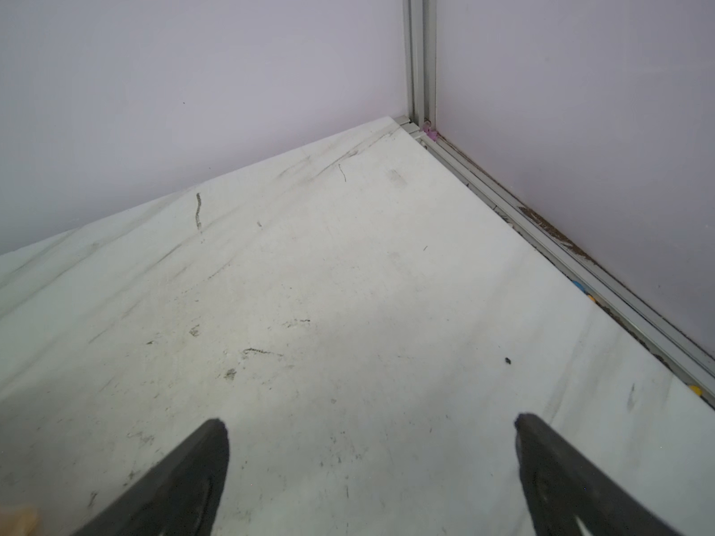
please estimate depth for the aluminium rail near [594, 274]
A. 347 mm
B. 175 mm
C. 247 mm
C. 247 mm
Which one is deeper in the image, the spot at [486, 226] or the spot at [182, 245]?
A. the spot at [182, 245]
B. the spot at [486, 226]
A. the spot at [182, 245]
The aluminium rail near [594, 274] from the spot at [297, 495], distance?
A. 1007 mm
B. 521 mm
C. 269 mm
C. 269 mm
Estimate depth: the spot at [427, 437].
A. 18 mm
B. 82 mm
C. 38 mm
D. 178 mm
D. 178 mm
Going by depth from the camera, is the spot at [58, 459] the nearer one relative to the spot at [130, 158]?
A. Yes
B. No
A. Yes
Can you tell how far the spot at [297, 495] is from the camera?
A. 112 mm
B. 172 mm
B. 172 mm
